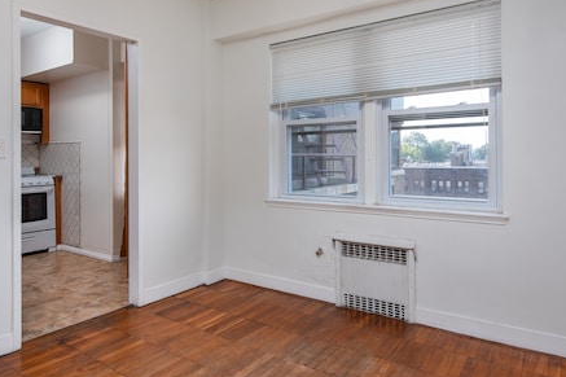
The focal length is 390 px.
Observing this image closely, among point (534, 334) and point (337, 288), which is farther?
point (337, 288)

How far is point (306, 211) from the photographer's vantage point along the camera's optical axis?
3411 millimetres

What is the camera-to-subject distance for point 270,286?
368 centimetres

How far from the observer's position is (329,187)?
3.40m

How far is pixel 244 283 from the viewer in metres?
3.87

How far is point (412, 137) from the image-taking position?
2.89 m

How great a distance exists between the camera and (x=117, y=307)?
3.38 metres

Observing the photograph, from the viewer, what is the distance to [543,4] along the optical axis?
2.18 metres

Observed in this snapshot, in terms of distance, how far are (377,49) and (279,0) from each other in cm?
100

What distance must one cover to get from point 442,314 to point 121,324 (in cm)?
235

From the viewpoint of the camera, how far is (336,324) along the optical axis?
2896mm

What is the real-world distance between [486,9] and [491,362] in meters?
2.24

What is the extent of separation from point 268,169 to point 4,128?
1.94 metres

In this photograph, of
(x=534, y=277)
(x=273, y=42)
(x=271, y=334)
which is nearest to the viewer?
(x=534, y=277)

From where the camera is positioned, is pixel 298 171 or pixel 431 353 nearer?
pixel 431 353

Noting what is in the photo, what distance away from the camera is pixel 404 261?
285cm

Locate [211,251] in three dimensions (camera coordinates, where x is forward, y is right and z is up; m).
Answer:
(3.91, -0.68, -0.61)

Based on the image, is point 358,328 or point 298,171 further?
point 298,171

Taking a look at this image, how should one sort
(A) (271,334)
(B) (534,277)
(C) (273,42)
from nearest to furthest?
(B) (534,277)
(A) (271,334)
(C) (273,42)

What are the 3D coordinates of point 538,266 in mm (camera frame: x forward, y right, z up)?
(2325, 1595, -483)

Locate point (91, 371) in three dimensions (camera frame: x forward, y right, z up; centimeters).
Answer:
(242, -109, -104)

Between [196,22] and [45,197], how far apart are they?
314cm

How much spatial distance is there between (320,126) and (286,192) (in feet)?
2.36
